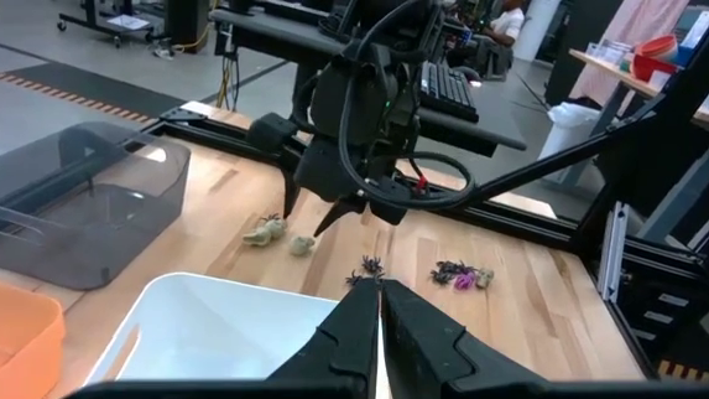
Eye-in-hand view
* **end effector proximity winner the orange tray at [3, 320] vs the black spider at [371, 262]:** The orange tray.
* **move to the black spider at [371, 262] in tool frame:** 2.4 cm right, 16.2 cm down and 37.0 cm forward.
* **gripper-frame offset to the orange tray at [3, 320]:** 26.8 cm left, 11.3 cm down and 16.0 cm forward.
